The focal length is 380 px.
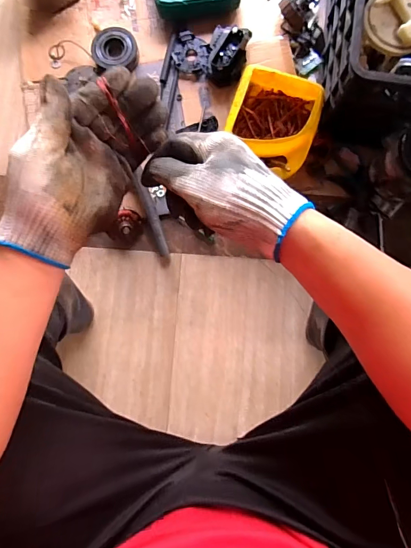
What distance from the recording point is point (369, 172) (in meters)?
0.786

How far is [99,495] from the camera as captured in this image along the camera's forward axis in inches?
18.47

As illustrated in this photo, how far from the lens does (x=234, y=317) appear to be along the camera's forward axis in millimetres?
841

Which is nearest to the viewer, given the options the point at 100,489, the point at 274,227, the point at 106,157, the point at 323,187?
the point at 274,227

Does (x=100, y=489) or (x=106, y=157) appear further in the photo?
(x=100, y=489)

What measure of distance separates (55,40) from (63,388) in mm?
830

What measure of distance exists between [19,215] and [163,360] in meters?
0.608

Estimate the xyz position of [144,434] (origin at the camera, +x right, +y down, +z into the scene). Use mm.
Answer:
(-73, 190, 497)

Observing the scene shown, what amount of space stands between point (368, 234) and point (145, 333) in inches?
21.03

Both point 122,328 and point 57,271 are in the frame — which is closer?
point 57,271

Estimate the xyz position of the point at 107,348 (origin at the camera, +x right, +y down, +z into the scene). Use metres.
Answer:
(-0.209, 0.151, 0.847)

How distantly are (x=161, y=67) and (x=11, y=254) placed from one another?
71.7 centimetres

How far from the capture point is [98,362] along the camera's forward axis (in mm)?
849

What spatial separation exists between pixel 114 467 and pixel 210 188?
36.3 cm

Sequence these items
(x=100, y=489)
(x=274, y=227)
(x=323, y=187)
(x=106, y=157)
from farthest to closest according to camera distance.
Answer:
(x=323, y=187) → (x=100, y=489) → (x=106, y=157) → (x=274, y=227)

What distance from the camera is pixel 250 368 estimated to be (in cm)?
83.9

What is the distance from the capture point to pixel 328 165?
0.827 m

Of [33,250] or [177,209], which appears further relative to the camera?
[177,209]

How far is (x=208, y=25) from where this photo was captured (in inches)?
32.70

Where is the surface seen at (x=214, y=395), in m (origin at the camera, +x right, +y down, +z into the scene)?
(0.019, 0.246, 0.841)

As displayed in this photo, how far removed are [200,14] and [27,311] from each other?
2.696 ft

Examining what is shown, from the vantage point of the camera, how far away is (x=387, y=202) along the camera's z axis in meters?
0.779

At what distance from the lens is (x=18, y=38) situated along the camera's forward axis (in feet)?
2.861
